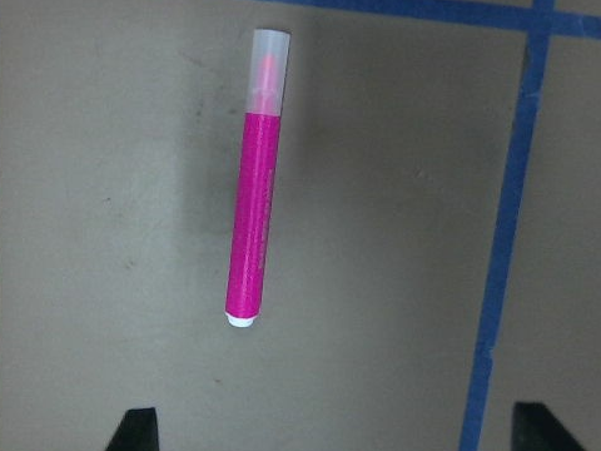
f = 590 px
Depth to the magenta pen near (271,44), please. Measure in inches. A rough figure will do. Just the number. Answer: 10
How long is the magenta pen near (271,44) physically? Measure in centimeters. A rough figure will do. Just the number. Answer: 14
